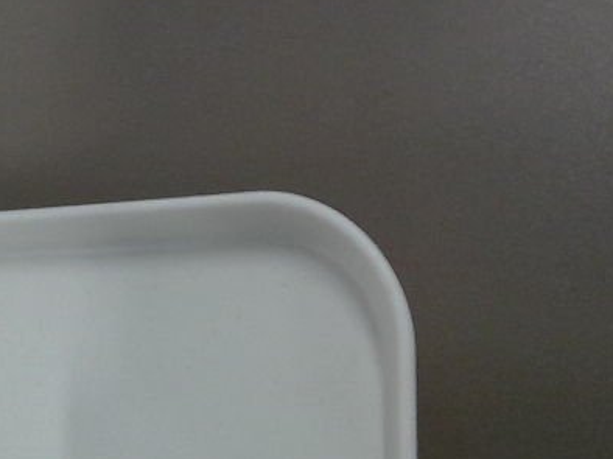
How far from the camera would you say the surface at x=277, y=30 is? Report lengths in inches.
9.1 inches.
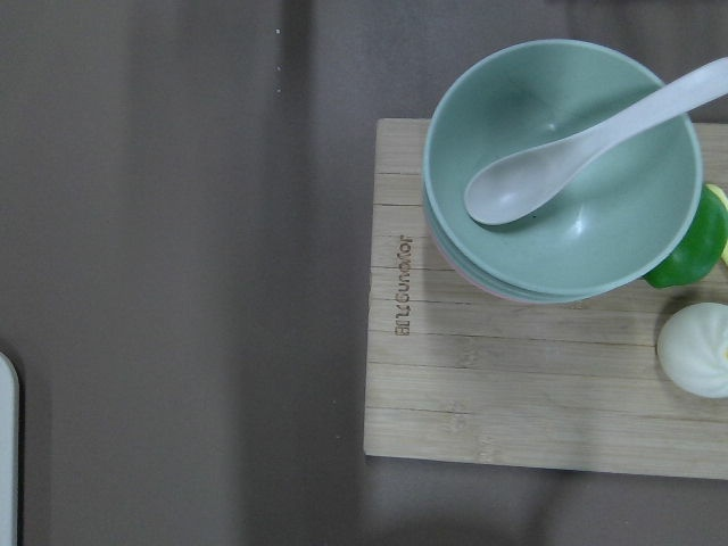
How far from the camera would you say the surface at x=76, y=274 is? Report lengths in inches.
16.0 inches.
